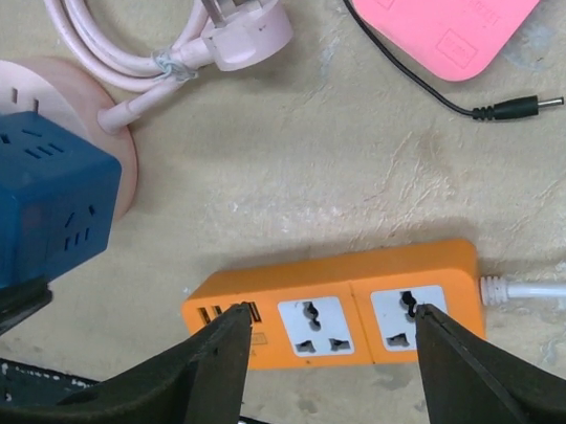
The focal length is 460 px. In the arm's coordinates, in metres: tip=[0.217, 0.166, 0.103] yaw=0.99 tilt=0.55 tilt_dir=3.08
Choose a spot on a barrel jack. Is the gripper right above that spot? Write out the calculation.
Barrel jack: at (521, 109)
Where the gripper would land: (389, 235)
Error right in the picture: about 0.055 m
Error up in the picture: about 0.064 m
Picture right, in the arm's axes = (cos(yaw), sin(yaw)) = (cos(0.99), sin(0.99)) = (0.549, 0.836)
Picture up, in the arm's axes = (-sin(yaw), cos(yaw)) = (-0.836, 0.549)
Move = error right * picture right + error up * picture up = 0.055 * (0.549, 0.836) + 0.064 * (-0.836, 0.549) = (-0.023, 0.081) m
Goal = tip + move = (0.217, 0.166) + (-0.023, 0.081) = (0.194, 0.247) m
Distance to move = sqrt((-0.023)^2 + 0.081^2) = 0.084 m
Lined up (within 0.02 m)? 0.084 >= 0.02, so no
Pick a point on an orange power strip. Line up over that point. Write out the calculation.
Orange power strip: at (338, 298)
Where the gripper would land: (389, 235)
Error right in the picture: about -0.019 m
Error up in the picture: about -0.024 m
Picture right, in the arm's axes = (cos(yaw), sin(yaw)) = (cos(0.99), sin(0.99)) = (0.549, 0.836)
Picture up, in the arm's axes = (-sin(yaw), cos(yaw)) = (-0.836, 0.549)
Move = error right * picture right + error up * picture up = -0.019 * (0.549, 0.836) + (-0.024) * (-0.836, 0.549) = (0.010, -0.029) m
Goal = tip + move = (0.217, 0.166) + (0.010, -0.029) = (0.227, 0.137) m
Distance to move = sqrt(0.010^2 + (-0.029)^2) = 0.031 m
Lined up to begin with (within 0.02 m)? 0.031 >= 0.02, so no
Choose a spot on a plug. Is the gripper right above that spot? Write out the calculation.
Plug: at (248, 32)
Where the gripper would land: (389, 235)
Error right in the picture: about -0.052 m
Error up in the picture: about 0.092 m
Picture right, in the arm's axes = (cos(yaw), sin(yaw)) = (cos(0.99), sin(0.99)) = (0.549, 0.836)
Picture up, in the arm's axes = (-sin(yaw), cos(yaw)) = (-0.836, 0.549)
Move = error right * picture right + error up * picture up = -0.052 * (0.549, 0.836) + 0.092 * (-0.836, 0.549) = (-0.105, 0.007) m
Goal = tip + move = (0.217, 0.166) + (-0.105, 0.007) = (0.112, 0.173) m
Distance to move = sqrt((-0.105)^2 + 0.007^2) = 0.105 m
Lined up (within 0.02 m)? 0.105 >= 0.02, so no
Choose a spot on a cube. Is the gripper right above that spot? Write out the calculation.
Cube: at (2, 200)
Where the gripper would land: (389, 235)
Error right in the picture: about -0.135 m
Error up in the picture: about 0.031 m
Picture right, in the arm's axes = (cos(yaw), sin(yaw)) = (cos(0.99), sin(0.99)) = (0.549, 0.836)
Picture up, in the arm's axes = (-sin(yaw), cos(yaw)) = (-0.836, 0.549)
Move = error right * picture right + error up * picture up = -0.135 * (0.549, 0.836) + 0.031 * (-0.836, 0.549) = (-0.100, -0.096) m
Goal = tip + move = (0.217, 0.166) + (-0.100, -0.096) = (0.117, 0.070) m
Distance to move = sqrt((-0.100)^2 + (-0.096)^2) = 0.139 m
Lined up (within 0.02 m)? 0.139 >= 0.02, so no
